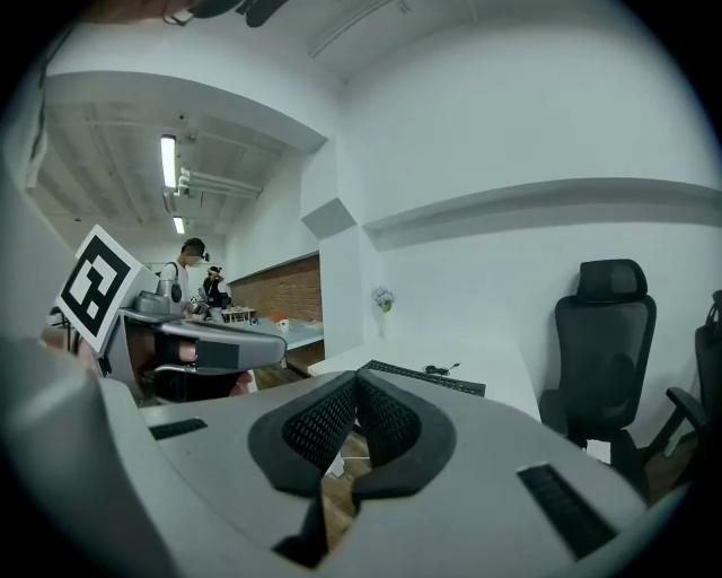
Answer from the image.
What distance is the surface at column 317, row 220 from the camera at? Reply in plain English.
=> It's about 44.4 inches away.
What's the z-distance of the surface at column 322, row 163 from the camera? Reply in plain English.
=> 40.2 inches or so.
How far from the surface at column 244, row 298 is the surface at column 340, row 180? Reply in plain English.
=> ~146.5 inches
